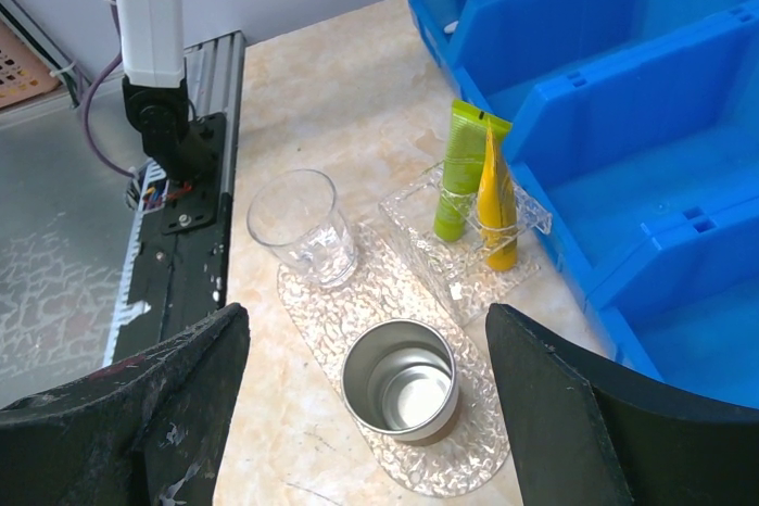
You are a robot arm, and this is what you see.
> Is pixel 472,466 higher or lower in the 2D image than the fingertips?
Lower
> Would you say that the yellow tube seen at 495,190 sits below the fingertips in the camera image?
No
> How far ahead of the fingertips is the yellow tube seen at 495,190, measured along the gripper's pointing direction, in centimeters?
16.4cm
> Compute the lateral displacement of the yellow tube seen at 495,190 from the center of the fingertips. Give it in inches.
Right: 3.3in
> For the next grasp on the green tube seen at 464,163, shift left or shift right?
Right
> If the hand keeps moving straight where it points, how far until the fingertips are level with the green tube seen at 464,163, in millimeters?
203mm
